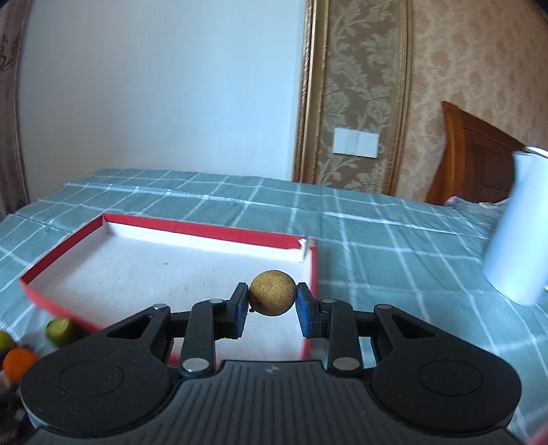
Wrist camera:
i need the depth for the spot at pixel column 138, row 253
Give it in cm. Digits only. 31.2
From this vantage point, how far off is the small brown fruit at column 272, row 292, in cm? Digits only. 13.2
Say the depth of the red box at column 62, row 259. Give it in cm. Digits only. 25.3
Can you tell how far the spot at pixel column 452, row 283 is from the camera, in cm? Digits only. 30.1
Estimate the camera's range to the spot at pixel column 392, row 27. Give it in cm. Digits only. 63.5
